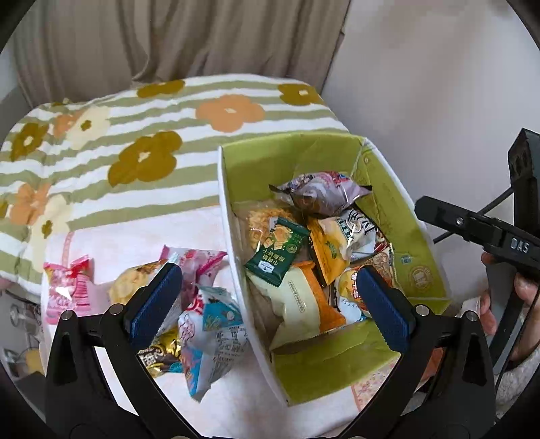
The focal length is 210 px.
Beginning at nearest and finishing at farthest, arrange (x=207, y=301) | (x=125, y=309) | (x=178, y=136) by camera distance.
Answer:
(x=125, y=309) < (x=207, y=301) < (x=178, y=136)

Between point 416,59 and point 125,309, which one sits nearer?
point 125,309

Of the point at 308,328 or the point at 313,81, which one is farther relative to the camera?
the point at 313,81

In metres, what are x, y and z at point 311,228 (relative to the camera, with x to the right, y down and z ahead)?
(0.061, 0.030, 0.301)

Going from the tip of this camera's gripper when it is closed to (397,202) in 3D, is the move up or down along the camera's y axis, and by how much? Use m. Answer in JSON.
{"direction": "up", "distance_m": 0.043}

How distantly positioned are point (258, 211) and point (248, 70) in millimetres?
1130

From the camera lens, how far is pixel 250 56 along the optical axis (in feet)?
3.20

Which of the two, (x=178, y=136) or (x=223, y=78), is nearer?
(x=178, y=136)

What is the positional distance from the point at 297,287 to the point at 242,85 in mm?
1042

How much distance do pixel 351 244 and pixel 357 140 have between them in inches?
7.41

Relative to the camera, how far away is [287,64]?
1080 mm

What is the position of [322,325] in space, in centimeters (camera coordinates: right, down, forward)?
(6.5, 14.7, 22.4)

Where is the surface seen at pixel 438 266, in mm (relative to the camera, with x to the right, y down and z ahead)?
(225, 78, 200)

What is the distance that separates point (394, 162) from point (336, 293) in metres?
0.87

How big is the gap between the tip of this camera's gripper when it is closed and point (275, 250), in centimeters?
14.0

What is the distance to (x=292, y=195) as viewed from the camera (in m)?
0.29

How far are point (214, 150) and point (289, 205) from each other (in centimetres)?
48.0

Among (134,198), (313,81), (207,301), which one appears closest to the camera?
(207,301)

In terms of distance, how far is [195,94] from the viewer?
86.9 centimetres

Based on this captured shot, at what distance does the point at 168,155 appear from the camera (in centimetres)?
65.4

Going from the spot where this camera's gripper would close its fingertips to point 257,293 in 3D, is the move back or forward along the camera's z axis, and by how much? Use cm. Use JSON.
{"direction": "forward", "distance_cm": 12.0}

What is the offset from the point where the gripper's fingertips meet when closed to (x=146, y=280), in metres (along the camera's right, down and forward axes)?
(-0.120, 0.036, 0.037)

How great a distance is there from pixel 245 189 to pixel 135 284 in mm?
211

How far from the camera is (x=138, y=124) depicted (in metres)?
0.72

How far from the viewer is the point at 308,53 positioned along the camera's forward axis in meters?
1.03

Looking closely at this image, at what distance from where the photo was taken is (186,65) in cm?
93.2

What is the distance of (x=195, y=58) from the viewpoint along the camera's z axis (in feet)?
3.02
